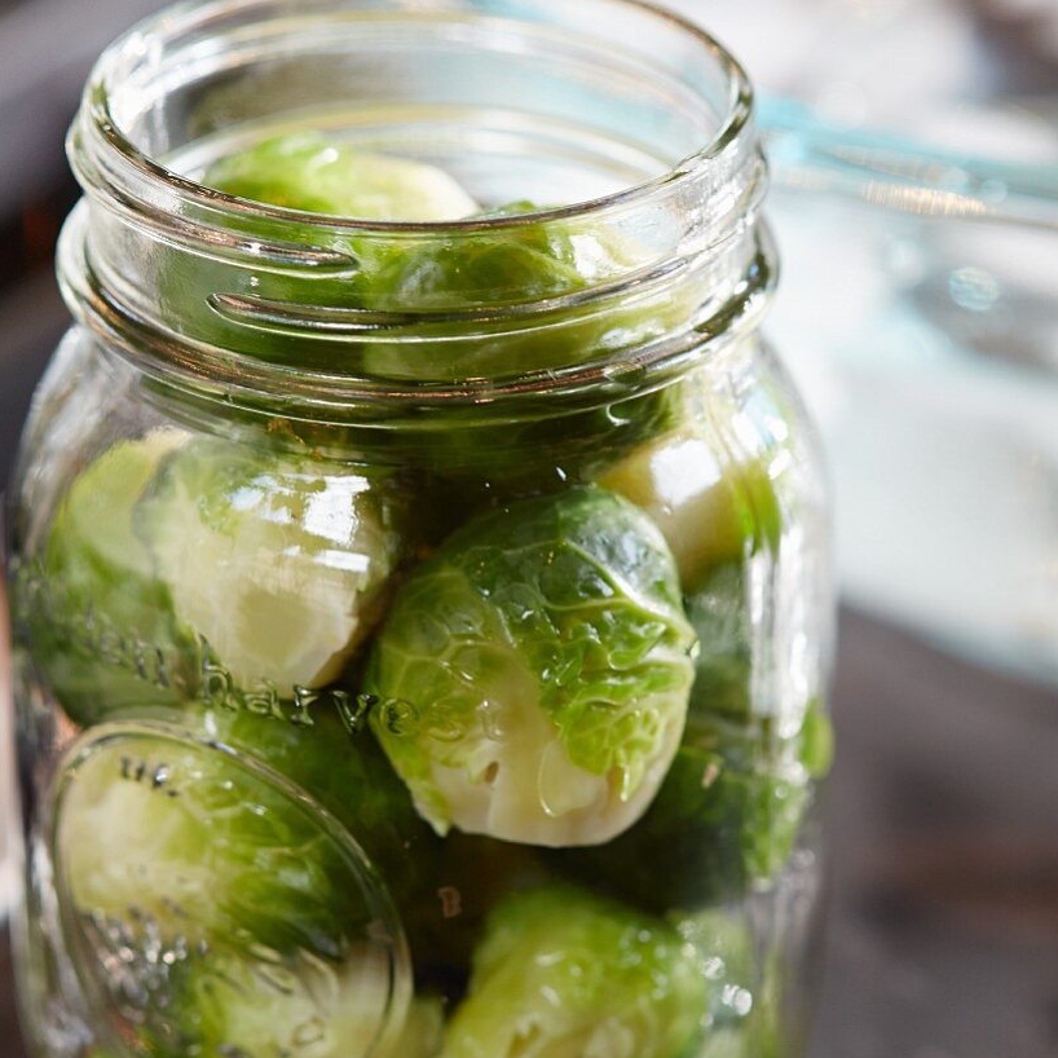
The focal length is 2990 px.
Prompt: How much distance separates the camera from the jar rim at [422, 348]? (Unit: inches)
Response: ~11.9 inches

